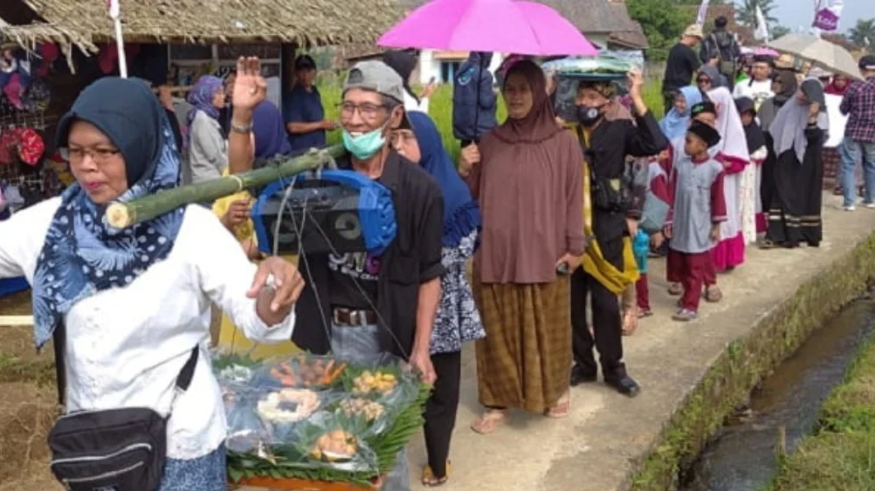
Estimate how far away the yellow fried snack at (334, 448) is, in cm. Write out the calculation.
Opposite edges: (311, 450), (357, 450)
Real size ≈ 12.1 cm
Size in pixels = 357 - 311 = 46 px
Focal length ≈ 1020 px
Depth = focal length × real size / size in pixels = 1020 × 12.1 / 46 = 268.3 cm
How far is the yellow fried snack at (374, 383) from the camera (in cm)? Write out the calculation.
Opposite edges: (352, 381), (397, 382)
Real size ≈ 13.4 cm
Size in pixels = √((397 - 352)² + (382 - 381)²) = 45 px
Depth = focal length × real size / size in pixels = 1020 × 13.4 / 45 = 303.7 cm
